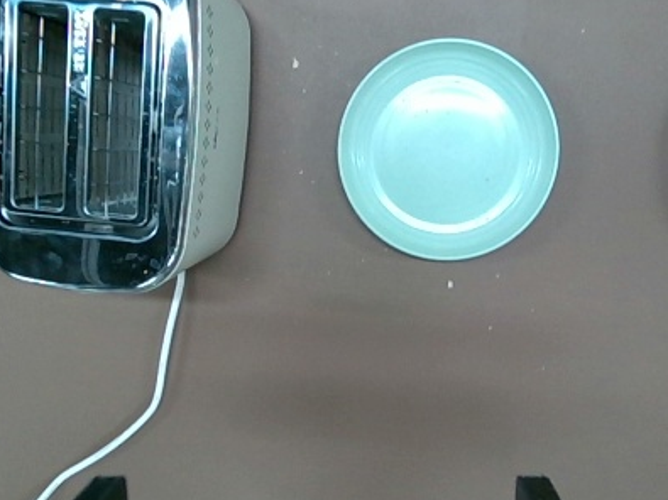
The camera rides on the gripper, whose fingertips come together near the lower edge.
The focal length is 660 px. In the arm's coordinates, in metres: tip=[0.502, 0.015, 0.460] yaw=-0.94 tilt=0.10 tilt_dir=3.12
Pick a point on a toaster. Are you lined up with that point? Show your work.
Toaster: pixel (114, 49)
Going straight down, the gripper lands at: (384, 227)
Offset right in the image ≈ -0.180 m
Offset up in the image ≈ 0.147 m
Image right, in the arm's axes = (cos(yaw), sin(yaw)) = (cos(-0.94), sin(-0.94)) = (0.590, -0.808)
Image up, in the arm's axes = (-sin(yaw), cos(yaw)) = (0.808, 0.590)
Move = offset right * image right + offset up * image up = -0.180 * (0.590, -0.808) + 0.147 * (0.808, 0.590) = (0.013, 0.232) m
Target = tip + move = (0.502, 0.015) + (0.013, 0.232) = (0.515, 0.247) m
Distance to move = sqrt(0.013^2 + 0.232^2) = 0.232 m
Lined up (within 0.02 m)? 0.232 >= 0.02, so no
